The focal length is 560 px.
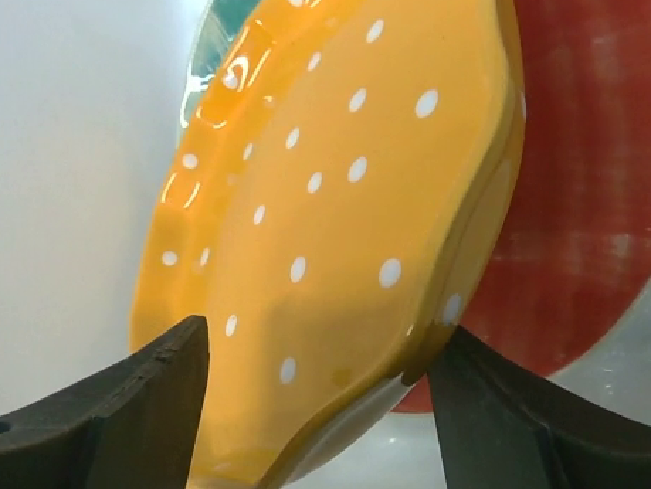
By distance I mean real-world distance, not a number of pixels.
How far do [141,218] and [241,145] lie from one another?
68 millimetres

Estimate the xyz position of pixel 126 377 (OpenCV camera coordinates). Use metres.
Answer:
(-0.036, 0.024, 0.099)

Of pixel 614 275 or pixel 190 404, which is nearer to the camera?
pixel 190 404

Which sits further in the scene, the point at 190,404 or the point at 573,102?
the point at 573,102

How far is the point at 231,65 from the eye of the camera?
0.230 meters

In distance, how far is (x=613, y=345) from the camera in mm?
197

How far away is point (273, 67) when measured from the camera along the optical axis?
0.223 meters

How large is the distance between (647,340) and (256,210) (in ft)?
0.485

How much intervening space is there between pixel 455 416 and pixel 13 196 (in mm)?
192

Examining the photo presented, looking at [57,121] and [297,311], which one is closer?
[297,311]

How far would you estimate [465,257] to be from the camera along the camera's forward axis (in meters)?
0.114

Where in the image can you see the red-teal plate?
(592, 153)

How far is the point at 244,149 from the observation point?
233 mm

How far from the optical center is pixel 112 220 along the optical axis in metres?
0.253

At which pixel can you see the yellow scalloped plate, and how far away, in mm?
[336,194], 167 mm

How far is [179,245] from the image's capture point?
0.245 metres

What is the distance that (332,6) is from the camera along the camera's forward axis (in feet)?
0.650

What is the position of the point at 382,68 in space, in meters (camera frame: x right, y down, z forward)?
(0.017, -0.052, 0.165)

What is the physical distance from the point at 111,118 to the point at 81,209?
0.047 metres
